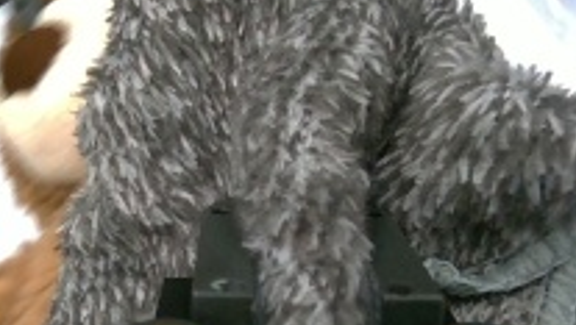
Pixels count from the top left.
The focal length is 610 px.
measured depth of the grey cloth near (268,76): 10 centimeters
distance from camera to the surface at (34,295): 18 centimeters
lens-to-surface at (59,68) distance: 16 centimeters
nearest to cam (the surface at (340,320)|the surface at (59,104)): the surface at (340,320)
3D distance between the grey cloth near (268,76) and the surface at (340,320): 5 centimeters
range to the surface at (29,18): 17 centimeters
